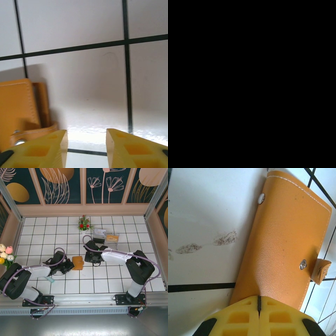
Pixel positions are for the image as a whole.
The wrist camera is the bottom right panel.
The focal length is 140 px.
- L/R of the card holder at (286, 241) w.r.t. gripper: Right.
- Image vertical correction to aim the gripper at the card holder at (286, 241): Up.
